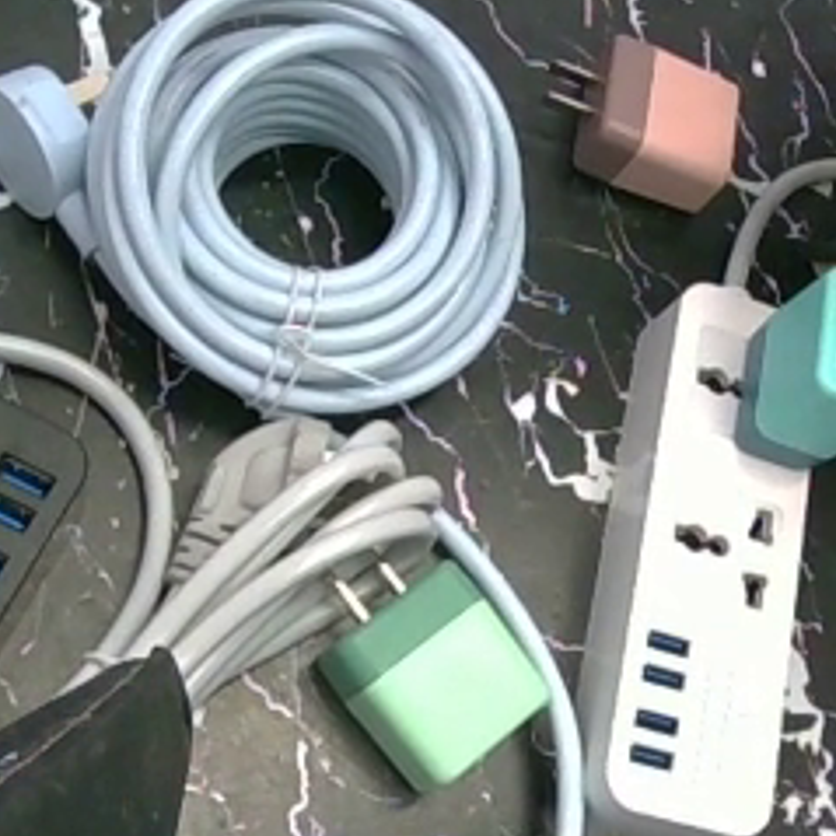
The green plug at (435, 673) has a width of 4.3 centimetres.
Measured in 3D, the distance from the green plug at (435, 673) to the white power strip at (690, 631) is 7.2 centimetres.
